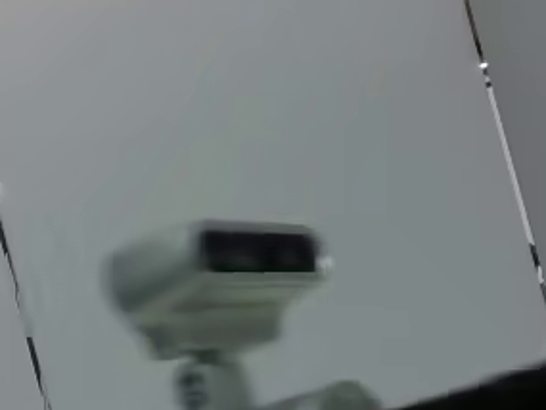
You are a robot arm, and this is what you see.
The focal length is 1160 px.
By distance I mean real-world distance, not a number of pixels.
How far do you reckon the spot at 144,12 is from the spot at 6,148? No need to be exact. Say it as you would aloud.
Fifteen centimetres

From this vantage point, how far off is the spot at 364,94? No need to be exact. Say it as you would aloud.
Ninety-three centimetres

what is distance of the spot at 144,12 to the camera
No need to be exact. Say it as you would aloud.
Ninety centimetres

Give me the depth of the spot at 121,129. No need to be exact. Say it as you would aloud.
Eighty-eight centimetres

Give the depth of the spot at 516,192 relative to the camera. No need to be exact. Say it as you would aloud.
Ninety-five centimetres

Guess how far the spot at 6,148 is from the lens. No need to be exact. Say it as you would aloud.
Eighty-six centimetres

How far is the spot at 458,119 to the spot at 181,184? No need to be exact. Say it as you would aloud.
Twenty-four centimetres

